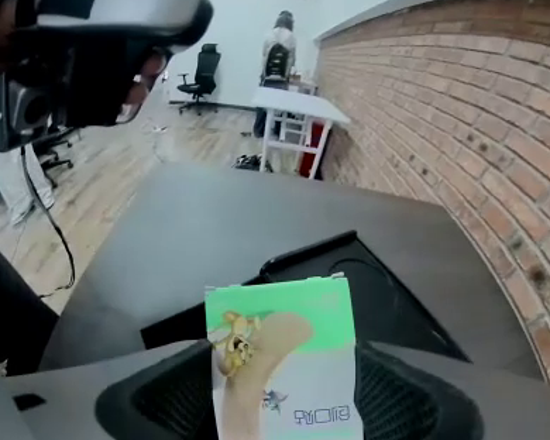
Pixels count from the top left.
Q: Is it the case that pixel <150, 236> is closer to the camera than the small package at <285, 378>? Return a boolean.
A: False
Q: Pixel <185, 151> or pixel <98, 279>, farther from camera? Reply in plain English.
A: From the camera's viewpoint, the farther of pixel <185, 151> and pixel <98, 279> is pixel <185, 151>.
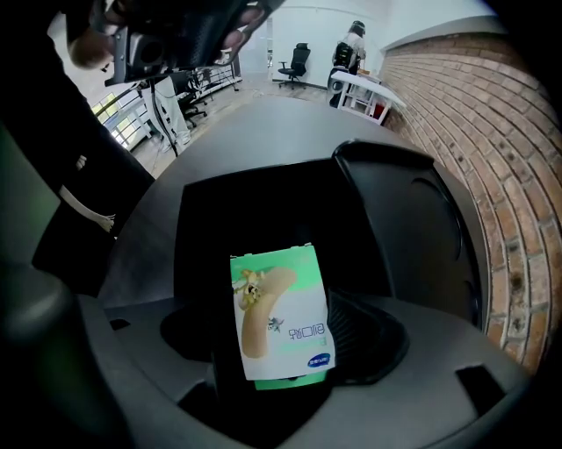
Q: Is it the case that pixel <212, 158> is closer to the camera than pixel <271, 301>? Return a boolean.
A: False
